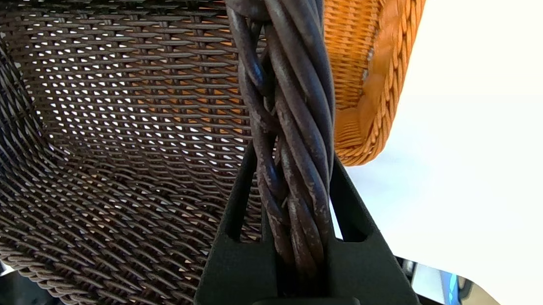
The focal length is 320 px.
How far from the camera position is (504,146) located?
0.341 metres

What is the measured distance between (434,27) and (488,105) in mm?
99

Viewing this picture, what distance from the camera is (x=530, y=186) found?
0.340m

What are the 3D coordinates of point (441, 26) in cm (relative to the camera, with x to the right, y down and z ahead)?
(17.8, -13.3, 34.2)

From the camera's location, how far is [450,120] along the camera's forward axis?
1.166ft

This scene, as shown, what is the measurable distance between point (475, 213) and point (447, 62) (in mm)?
170

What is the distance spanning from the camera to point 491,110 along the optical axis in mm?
339

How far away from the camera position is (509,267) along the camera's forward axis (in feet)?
1.177

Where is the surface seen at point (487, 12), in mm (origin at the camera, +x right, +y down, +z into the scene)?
(213, -139, 324)

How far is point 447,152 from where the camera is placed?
0.363 metres

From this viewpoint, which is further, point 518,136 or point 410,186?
point 410,186

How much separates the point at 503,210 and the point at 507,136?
0.266 feet

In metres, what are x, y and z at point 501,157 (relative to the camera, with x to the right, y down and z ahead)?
(0.241, 0.005, 0.344)

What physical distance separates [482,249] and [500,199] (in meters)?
0.060

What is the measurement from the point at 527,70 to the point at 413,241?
21.6 centimetres

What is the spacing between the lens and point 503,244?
35.7cm

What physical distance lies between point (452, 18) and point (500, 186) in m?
0.185

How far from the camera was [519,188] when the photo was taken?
34.3cm

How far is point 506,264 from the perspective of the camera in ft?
1.178

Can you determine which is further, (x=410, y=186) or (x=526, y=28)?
(x=410, y=186)
